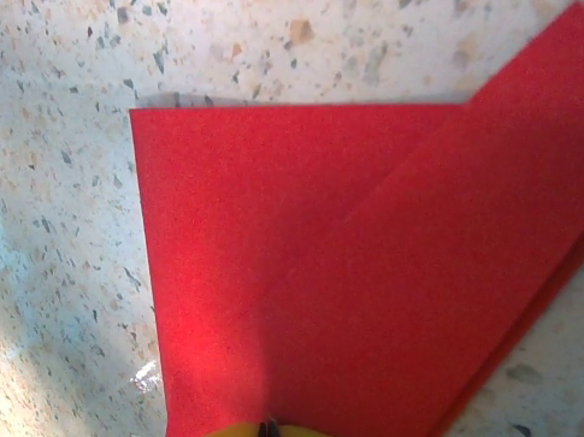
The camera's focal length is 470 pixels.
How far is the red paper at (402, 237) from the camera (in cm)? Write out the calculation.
Real size: about 4.5 cm
Edge pixels: (371, 107), (447, 423)
Size in pixels = sqrt((447 - 371)^2 + (423 - 107)^2) = 325 px
Distance = focal length * real size / size in pixels = 470 * 4.5 / 325 = 6.5 cm
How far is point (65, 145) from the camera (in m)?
0.113
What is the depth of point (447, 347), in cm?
6.3
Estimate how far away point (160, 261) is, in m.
0.100
